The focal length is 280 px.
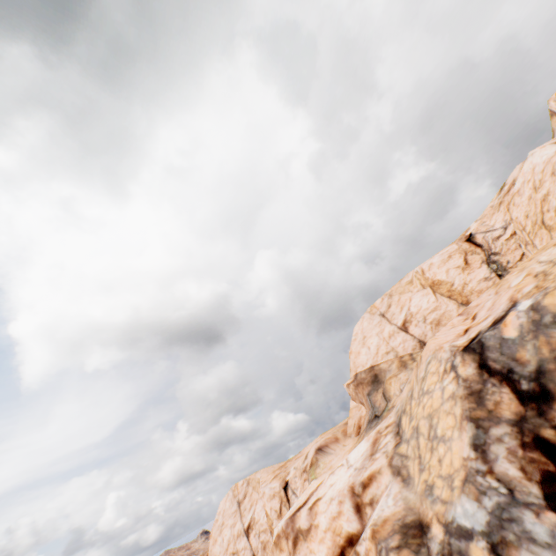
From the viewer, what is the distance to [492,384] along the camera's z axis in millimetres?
11087

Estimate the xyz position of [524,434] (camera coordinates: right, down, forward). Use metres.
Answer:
(8.57, 5.45, 9.71)

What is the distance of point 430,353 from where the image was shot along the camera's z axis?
14786 mm

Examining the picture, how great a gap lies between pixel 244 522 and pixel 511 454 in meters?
48.3

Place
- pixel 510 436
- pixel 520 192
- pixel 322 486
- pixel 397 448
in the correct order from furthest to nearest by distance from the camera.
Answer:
pixel 520 192 > pixel 322 486 > pixel 397 448 > pixel 510 436

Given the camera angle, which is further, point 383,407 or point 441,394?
point 383,407

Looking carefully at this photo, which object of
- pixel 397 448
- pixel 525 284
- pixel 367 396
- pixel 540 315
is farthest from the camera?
pixel 367 396

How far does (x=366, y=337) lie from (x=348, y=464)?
2603cm

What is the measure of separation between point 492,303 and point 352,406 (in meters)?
28.2

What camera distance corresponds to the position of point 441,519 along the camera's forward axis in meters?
10.2

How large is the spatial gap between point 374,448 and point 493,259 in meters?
21.0

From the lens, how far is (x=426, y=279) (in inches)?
1303

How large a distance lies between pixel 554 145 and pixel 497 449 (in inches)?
665

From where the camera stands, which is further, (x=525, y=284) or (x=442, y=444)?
(x=525, y=284)

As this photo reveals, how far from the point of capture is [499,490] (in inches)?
350

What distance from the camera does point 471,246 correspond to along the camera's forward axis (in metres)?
28.3

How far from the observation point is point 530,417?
994cm

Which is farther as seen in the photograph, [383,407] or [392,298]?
[392,298]

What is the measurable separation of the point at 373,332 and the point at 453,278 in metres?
14.0

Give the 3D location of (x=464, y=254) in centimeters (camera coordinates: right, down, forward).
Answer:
(1914, -239, 2876)

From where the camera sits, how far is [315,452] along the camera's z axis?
33.9 meters

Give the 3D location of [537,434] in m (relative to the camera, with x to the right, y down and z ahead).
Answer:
(8.82, 5.34, 9.53)

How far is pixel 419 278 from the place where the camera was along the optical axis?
3482 cm
